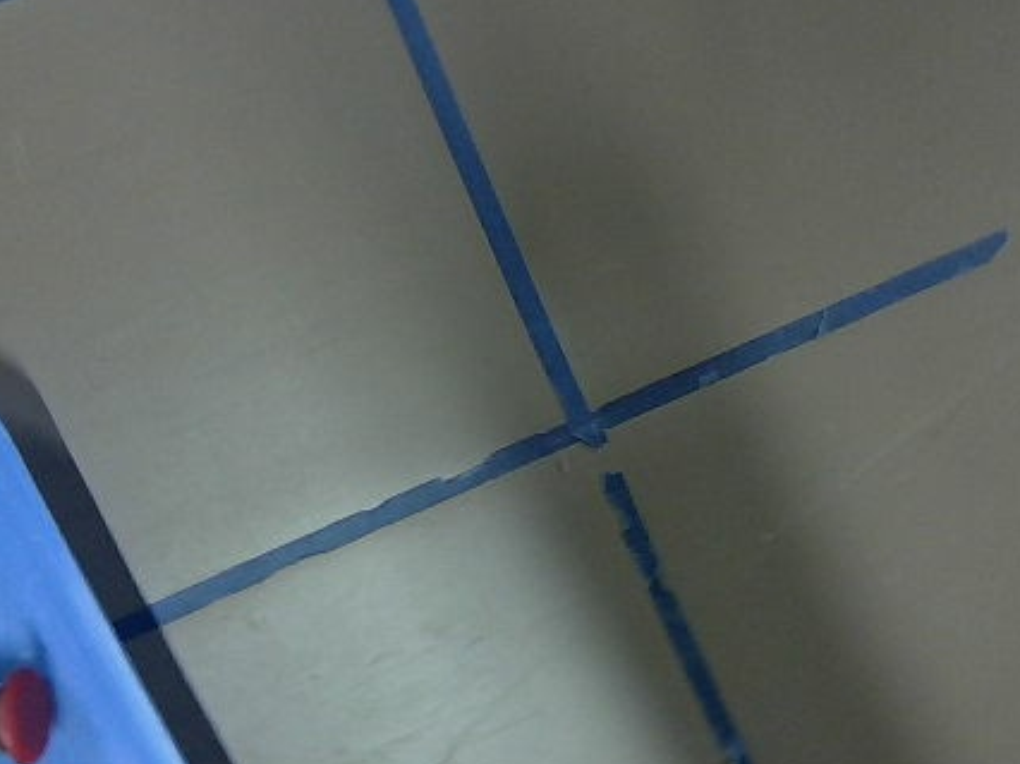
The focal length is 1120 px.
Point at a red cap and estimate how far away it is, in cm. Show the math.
Position in the image: (25, 700)
Edge pixels: (12, 757), (33, 671)
Span in the image = √((33 - 12)² + (757 - 671)²) = 89 px
Physical span ≈ 3.4 cm
Depth = focal length · physical span / span in the image = 1120 · 3.4 / 89 = 42.8 cm
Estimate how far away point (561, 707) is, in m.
0.472
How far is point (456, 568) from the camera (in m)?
0.457
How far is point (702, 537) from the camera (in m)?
0.461
